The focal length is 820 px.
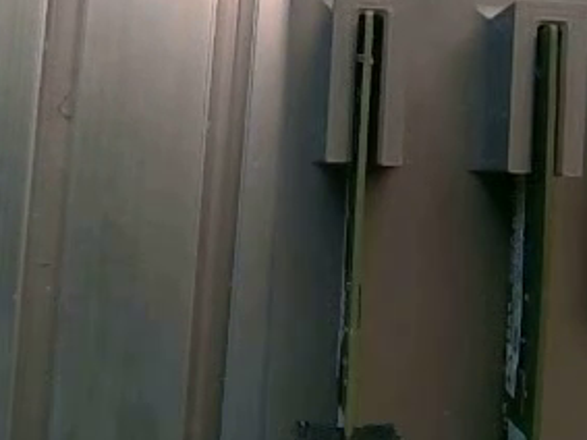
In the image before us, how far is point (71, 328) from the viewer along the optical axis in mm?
193

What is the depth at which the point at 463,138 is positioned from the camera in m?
0.184

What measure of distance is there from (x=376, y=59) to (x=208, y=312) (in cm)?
7.2

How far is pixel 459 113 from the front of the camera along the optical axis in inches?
7.23

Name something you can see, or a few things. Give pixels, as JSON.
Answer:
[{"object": "ram", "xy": [357, 245]}]

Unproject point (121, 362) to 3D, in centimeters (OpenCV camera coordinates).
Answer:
(-4.0, 3.2, 19.4)

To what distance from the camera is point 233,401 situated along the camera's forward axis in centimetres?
19.4

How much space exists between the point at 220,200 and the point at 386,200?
39 millimetres

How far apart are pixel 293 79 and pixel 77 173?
5.5cm

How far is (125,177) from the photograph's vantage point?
19.1cm

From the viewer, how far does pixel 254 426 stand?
0.194 meters

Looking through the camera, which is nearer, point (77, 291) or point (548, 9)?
point (548, 9)

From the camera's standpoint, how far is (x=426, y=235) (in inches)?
7.29

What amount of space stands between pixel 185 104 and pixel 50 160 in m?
0.034

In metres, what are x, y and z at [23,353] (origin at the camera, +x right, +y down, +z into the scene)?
(-0.062, 0.031, 0.194)

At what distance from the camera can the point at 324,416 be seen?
192 millimetres

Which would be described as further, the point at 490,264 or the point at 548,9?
the point at 490,264
